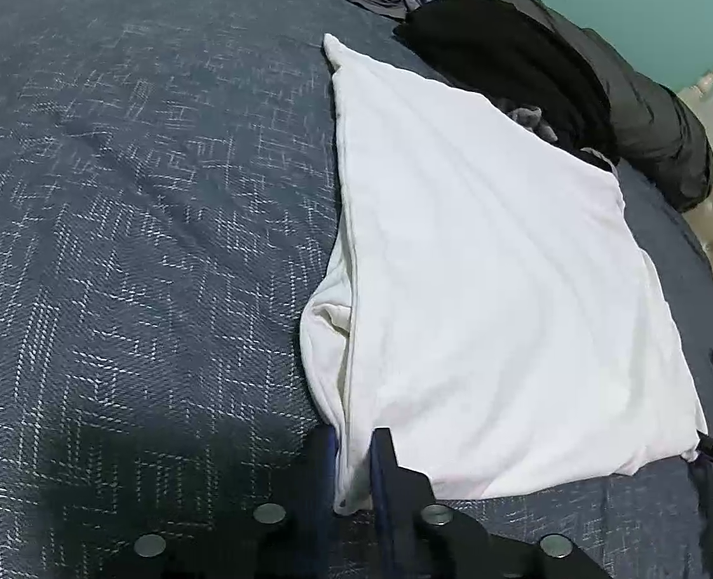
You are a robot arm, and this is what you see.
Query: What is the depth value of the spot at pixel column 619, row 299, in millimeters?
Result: 296 mm.
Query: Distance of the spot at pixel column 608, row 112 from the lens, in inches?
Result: 16.5 in.
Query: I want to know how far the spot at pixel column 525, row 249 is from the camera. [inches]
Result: 9.1 in.
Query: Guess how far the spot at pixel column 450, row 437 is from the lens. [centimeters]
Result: 14.0 cm.
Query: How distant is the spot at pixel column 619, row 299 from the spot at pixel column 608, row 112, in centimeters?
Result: 30.5 cm.
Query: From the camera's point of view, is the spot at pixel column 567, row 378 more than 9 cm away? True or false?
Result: True.
